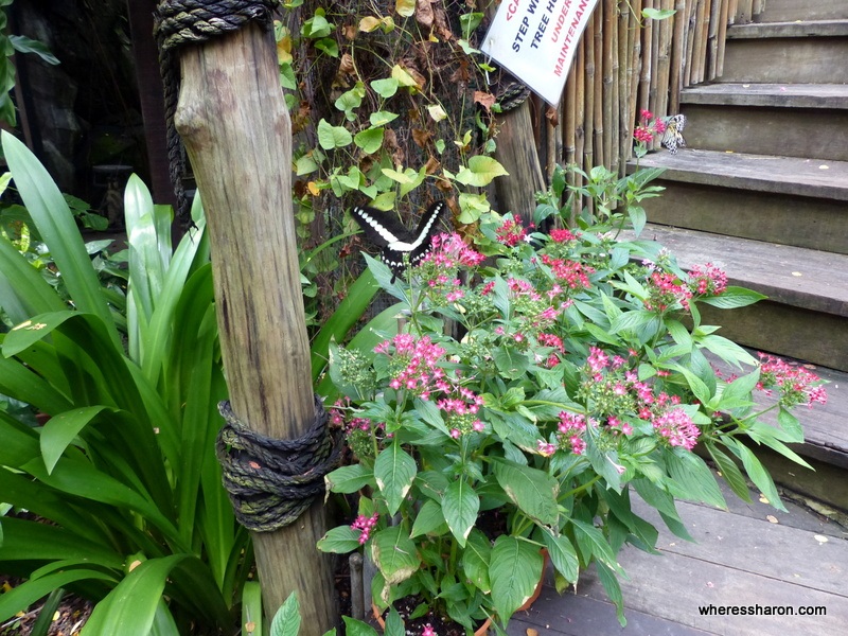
the depth at the terracotta pot at (539, 584)?
[A] 1.21 m [B] 0.73 m [C] 0.27 m [D] 0.44 m
A
How far is the green plant foliage at (547, 404) from me, looking through this camera?
[A] 0.56 m [B] 1.00 m
B
Camera distance of the surface at (568, 274)?
[A] 0.58 m [B] 2.26 m [C] 1.15 m
C
From the camera's point of view, is the bamboo pole at (589, 99) more than 3 m away?
[A] Yes [B] No
B
hey which is further back, the surface at (156, 350) or the black and white butterfly at (399, 235)
[A] the black and white butterfly at (399, 235) [B] the surface at (156, 350)
B
Tell me how far into the scene the surface at (578, 6) sits, measured from the camera.
[A] 2.51 m [B] 0.54 m [C] 0.90 m [D] 1.50 m
D
Please compute the straight-line distance between the green plant foliage at (547, 404) and the bamboo pole at (589, 99).
[A] 1.54 m [B] 0.97 m
B
